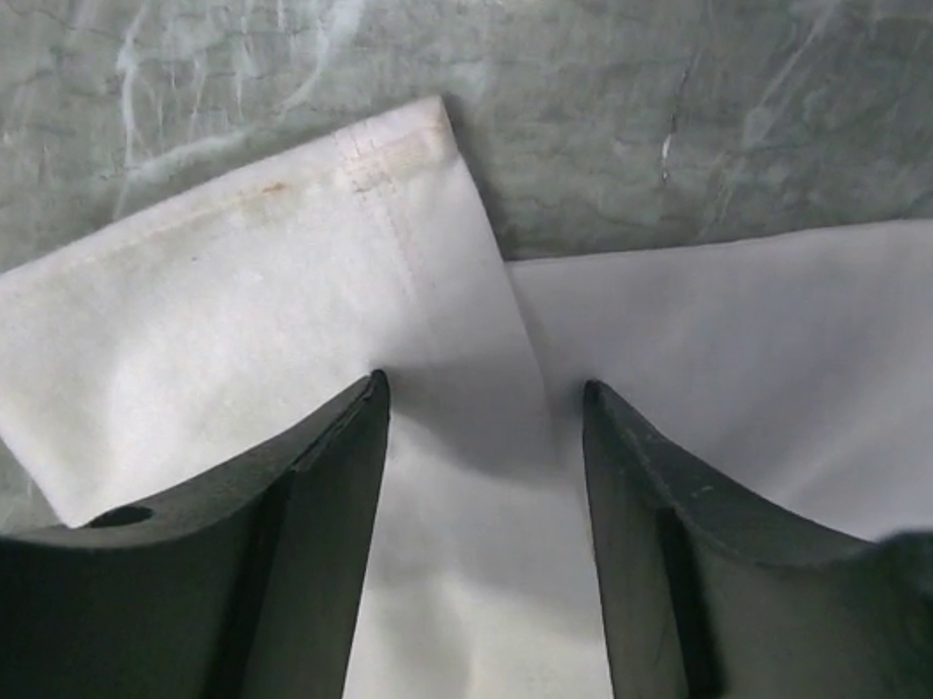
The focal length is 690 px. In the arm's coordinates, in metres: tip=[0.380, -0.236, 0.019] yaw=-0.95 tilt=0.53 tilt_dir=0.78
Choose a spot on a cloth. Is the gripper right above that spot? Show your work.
Cloth: at (875, 377)
Going straight down, the gripper lands at: (484, 394)
Gap right in the picture ≈ 0.081 m
Gap up in the picture ≈ 0.008 m
Picture right, in the arm's axes = (cos(yaw), sin(yaw)) = (cos(-0.95), sin(-0.95)) = (0.582, -0.813)
Picture up, in the arm's axes = (-sin(yaw), cos(yaw)) = (0.813, 0.582)
Move = gap right × picture right + gap up × picture up = 0.081 × (0.582, -0.813) + 0.008 × (0.813, 0.582) = (0.054, -0.061) m
Target = tip + move = (0.380, -0.236) + (0.054, -0.061) = (0.434, -0.297) m
Length of the move = √(0.054² + (-0.061)²) = 0.081 m
Lined up (within 0.02 m)? 0.081 ≥ 0.02, so no
